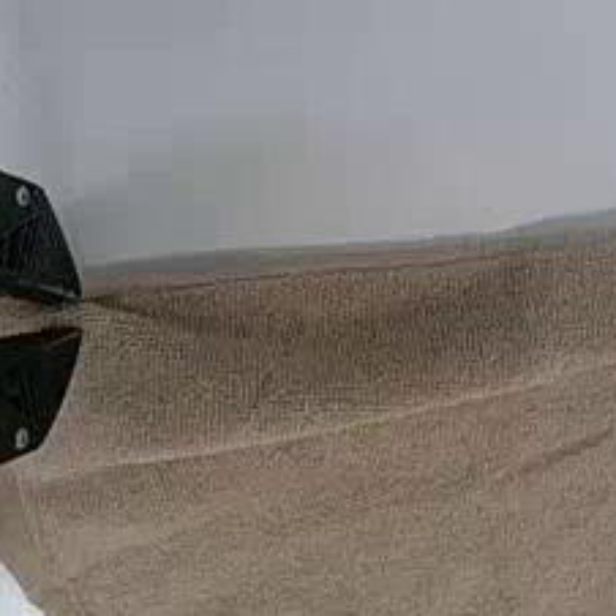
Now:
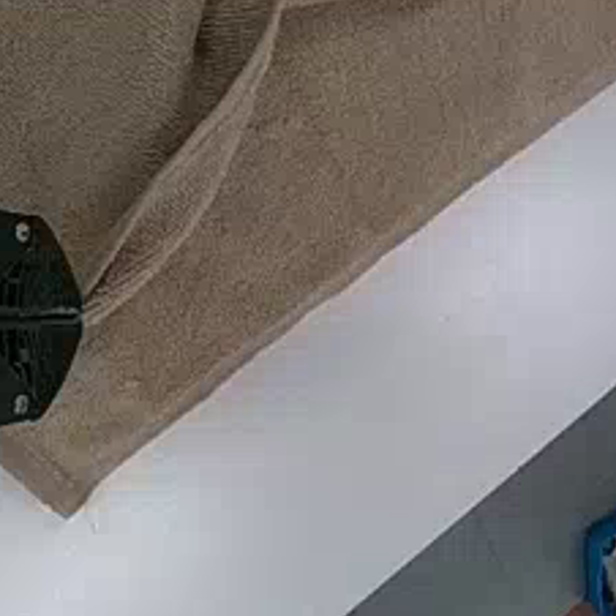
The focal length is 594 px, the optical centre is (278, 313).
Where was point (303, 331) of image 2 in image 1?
out of view
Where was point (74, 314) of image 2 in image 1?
on the gripper
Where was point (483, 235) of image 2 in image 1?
out of view
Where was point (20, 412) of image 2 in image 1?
on the gripper
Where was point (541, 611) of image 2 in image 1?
out of view
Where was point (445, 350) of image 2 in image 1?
out of view
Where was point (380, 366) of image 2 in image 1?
out of view
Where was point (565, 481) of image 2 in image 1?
out of view
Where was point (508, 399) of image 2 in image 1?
out of view
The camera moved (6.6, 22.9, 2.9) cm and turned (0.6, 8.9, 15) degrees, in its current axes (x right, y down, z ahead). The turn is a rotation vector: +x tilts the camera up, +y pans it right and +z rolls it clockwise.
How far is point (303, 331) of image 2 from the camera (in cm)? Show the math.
In image 1: out of view, so can't triangulate
Estimated depth ≈ 29.2 cm
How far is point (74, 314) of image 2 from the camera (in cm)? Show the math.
In image 1: it moves with the camera, so can't triangulate
Estimated depth ≈ 19.5 cm
